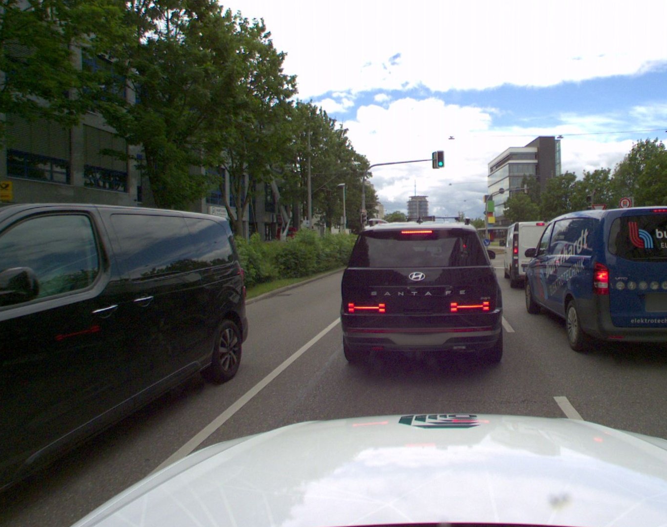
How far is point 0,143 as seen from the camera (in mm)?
14351

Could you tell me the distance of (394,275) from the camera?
5037 millimetres

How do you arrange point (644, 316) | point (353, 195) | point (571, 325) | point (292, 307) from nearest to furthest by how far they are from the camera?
point (644, 316) < point (571, 325) < point (292, 307) < point (353, 195)

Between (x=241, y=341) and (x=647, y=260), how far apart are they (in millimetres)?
4853

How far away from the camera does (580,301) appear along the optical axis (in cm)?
550

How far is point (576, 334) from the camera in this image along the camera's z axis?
5652 millimetres

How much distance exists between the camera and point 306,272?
19259 millimetres

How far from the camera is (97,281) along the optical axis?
3613mm

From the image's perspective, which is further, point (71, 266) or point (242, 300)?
point (242, 300)

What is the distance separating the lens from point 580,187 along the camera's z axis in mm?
55276

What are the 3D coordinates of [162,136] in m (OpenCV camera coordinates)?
(-5.92, -4.58, 18.71)

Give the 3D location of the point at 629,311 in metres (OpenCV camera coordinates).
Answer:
(3.37, 0.55, 4.93)

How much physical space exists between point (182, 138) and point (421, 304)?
2066 centimetres

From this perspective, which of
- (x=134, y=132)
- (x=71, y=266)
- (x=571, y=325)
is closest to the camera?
(x=71, y=266)

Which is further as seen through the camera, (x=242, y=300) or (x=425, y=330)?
(x=242, y=300)

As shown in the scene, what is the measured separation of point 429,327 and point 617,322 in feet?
7.22

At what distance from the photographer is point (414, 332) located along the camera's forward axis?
4895 mm

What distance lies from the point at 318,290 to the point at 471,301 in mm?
10645

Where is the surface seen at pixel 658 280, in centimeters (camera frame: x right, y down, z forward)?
(369, 21, 482)

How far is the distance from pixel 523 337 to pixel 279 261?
1256cm

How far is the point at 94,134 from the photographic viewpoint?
2433 centimetres

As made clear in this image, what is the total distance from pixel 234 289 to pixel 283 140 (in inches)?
949

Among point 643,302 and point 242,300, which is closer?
point 643,302
